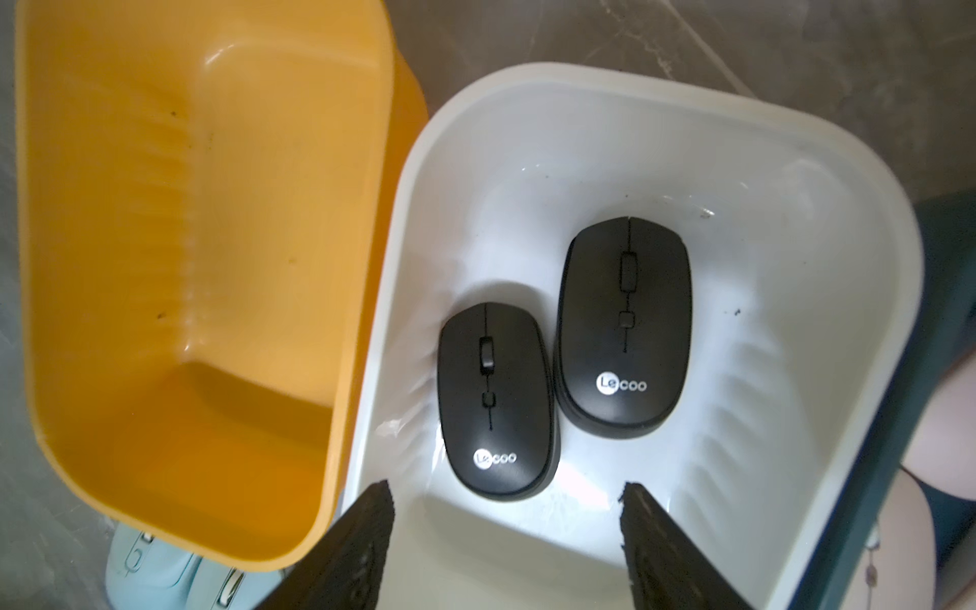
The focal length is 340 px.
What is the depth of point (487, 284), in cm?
17.9
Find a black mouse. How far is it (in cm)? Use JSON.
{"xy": [625, 293], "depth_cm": 13.6}
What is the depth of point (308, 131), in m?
0.187
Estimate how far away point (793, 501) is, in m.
0.125
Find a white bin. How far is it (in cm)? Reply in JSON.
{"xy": [554, 149], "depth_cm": 14.7}
